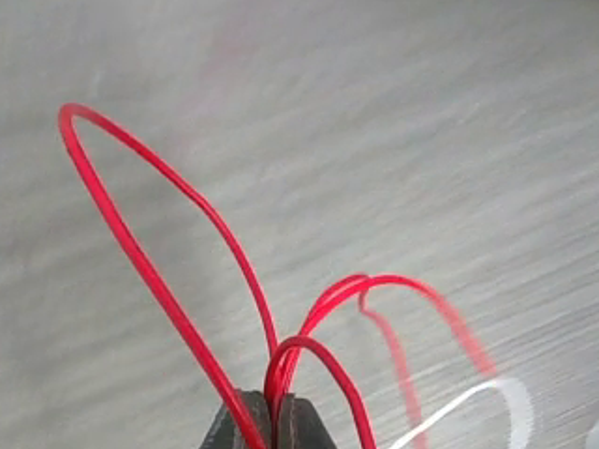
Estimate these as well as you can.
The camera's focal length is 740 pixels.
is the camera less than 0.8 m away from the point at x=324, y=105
Yep

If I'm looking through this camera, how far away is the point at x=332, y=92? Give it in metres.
The camera is 0.31 m from the point at x=332, y=92.

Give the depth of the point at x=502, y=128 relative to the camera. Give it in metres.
It's roughly 0.32 m from the lens.

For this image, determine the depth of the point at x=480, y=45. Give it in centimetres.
Estimated at 32 cm.

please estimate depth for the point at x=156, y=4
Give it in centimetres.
It's about 30 cm away.

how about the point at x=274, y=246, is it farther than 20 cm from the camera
Yep

